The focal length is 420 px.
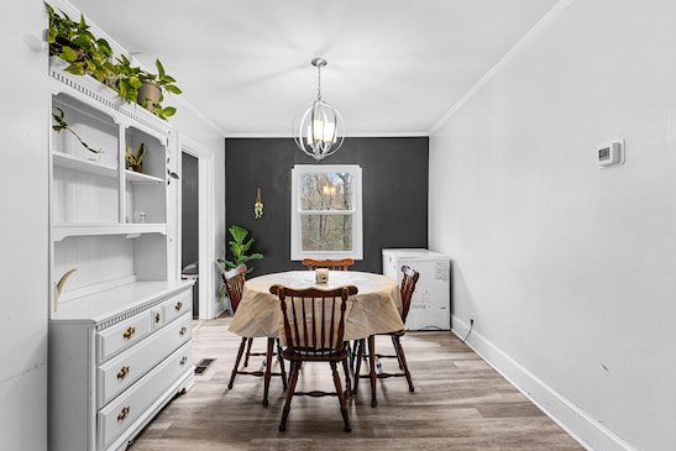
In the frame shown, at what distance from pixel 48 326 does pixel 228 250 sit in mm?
4081

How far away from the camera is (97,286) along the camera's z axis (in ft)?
8.64

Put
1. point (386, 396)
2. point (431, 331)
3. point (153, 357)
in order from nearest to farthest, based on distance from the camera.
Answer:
1. point (153, 357)
2. point (386, 396)
3. point (431, 331)

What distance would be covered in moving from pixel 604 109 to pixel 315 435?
2.36 meters

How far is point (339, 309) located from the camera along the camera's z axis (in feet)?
8.68

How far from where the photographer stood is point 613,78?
2.16 metres

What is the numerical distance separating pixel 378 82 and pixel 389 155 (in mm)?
2213

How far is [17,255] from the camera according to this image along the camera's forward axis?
169 cm

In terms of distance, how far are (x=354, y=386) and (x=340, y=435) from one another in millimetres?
655

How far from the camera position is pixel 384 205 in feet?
19.9

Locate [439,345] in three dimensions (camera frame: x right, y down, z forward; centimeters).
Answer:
(102, 121, 431)

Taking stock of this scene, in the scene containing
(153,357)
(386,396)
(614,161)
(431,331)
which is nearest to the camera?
(614,161)

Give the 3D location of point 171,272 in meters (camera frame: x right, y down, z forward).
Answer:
(-1.46, 0.41, 3.67)

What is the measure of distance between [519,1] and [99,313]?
9.50 feet

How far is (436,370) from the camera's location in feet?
11.7

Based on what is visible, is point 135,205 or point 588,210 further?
point 135,205

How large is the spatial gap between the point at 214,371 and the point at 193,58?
8.30ft

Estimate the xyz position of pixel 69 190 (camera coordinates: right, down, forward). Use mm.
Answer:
(-1552, -200, 2418)

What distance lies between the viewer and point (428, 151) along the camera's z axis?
6.10 meters

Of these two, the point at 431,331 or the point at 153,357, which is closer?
the point at 153,357

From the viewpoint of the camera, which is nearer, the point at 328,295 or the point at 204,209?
the point at 328,295

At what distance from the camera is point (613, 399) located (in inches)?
84.5

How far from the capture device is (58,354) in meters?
1.89
